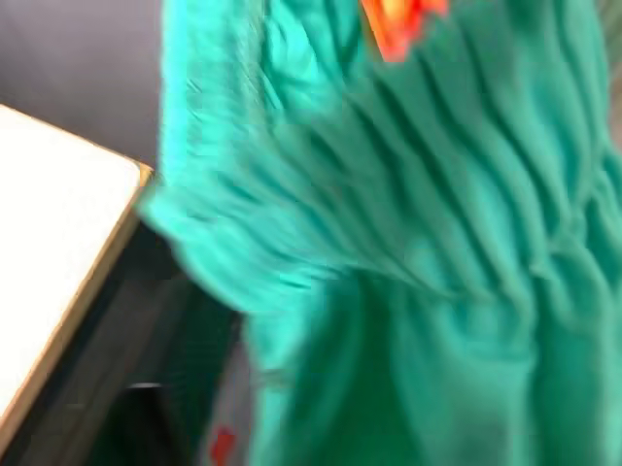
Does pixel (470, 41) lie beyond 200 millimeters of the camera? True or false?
False
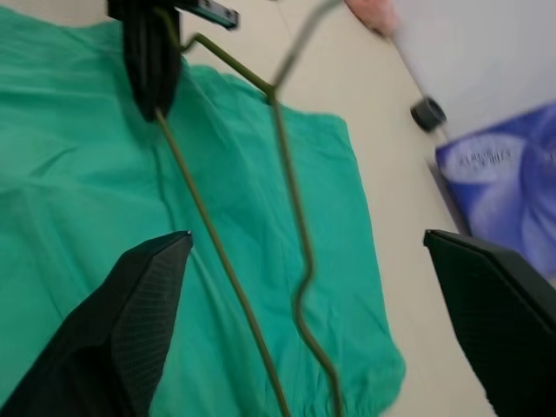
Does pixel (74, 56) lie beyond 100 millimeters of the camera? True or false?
True
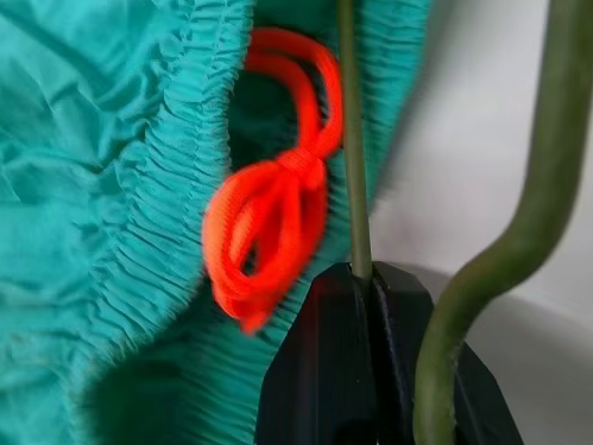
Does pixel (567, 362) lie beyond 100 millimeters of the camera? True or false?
False
